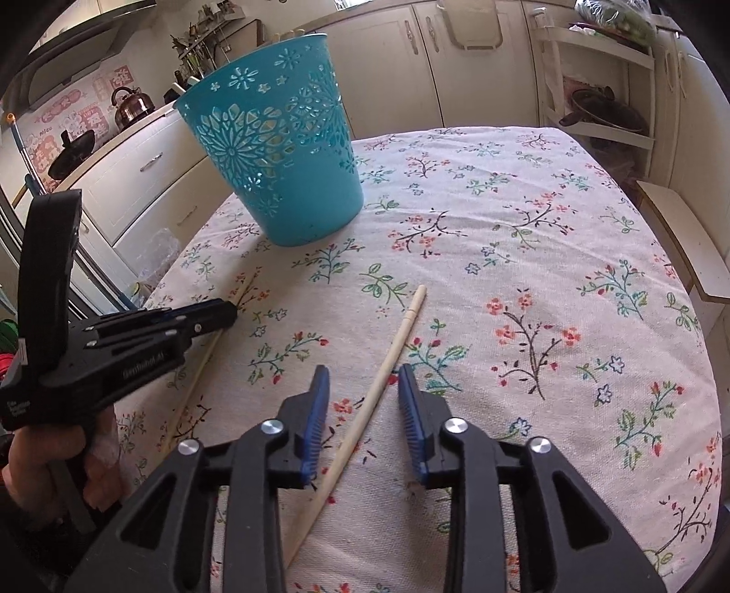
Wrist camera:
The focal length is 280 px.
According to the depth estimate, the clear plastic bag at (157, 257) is 81.3 centimetres from the camera.
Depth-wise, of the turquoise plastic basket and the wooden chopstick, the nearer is the wooden chopstick.
